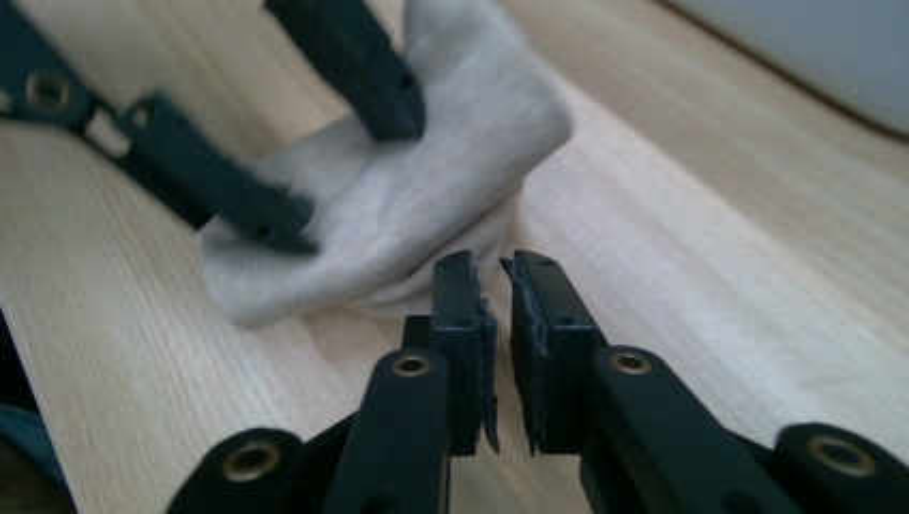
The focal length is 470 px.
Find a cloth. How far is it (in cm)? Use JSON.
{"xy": [412, 198], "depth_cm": 9.8}
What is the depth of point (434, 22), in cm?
8.7
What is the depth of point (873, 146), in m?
0.13
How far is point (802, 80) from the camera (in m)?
0.14
